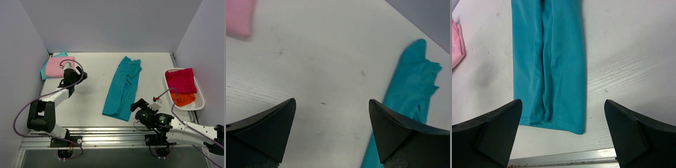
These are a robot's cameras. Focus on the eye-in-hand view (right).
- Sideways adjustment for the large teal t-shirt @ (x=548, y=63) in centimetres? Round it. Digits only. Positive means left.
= 3
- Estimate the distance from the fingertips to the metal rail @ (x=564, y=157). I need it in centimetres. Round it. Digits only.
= 19
